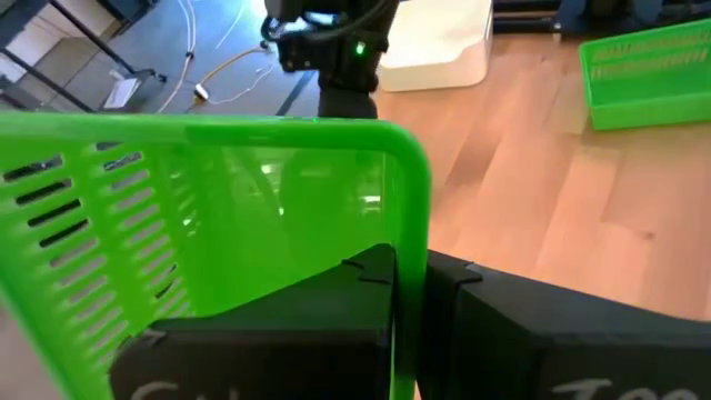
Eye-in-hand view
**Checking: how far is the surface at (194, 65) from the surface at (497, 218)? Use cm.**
~299.3 centimetres

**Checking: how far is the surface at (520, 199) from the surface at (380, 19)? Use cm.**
~29.6 centimetres

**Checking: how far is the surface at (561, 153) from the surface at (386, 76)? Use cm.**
~32.4 centimetres

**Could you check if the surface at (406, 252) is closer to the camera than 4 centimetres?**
No

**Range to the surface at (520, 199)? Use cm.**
The depth is 48.3 centimetres.

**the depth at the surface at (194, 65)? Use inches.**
About 111.3 inches from the camera.

